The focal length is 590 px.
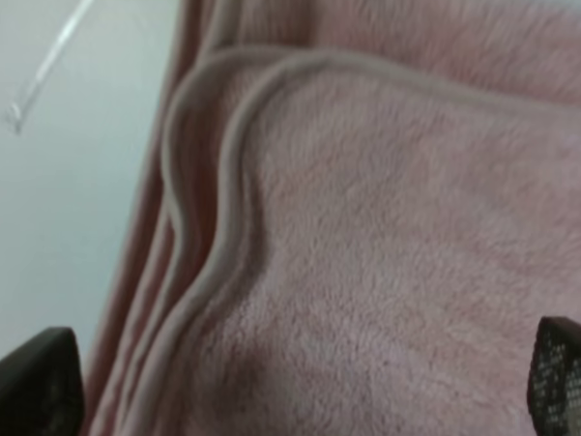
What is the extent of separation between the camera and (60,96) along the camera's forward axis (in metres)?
0.23

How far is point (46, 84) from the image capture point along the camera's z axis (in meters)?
0.23

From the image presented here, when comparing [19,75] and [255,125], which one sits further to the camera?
[19,75]

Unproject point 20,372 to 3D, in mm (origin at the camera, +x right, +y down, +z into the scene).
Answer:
(-41, 23, 89)

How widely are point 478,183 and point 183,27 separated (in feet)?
0.35

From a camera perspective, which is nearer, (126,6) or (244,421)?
(244,421)

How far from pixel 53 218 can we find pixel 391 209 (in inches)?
5.27

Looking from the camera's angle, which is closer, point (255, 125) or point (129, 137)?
point (255, 125)

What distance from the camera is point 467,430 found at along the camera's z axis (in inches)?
6.45

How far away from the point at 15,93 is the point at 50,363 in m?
0.17

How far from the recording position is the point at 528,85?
0.19 m

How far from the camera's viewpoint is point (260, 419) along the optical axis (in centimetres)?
17.0

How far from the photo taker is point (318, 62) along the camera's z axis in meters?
0.18

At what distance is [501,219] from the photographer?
18.2 centimetres

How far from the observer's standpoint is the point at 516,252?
18.0 cm

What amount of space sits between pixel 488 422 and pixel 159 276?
0.344 ft

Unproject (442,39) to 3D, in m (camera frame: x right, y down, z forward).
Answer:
(0.049, -0.057, 0.191)

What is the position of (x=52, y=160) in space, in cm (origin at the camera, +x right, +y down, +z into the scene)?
(-9.3, -2.2, 23.2)

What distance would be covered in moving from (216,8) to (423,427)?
0.14 metres

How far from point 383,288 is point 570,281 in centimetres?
5.4

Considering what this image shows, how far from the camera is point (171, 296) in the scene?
0.588 ft
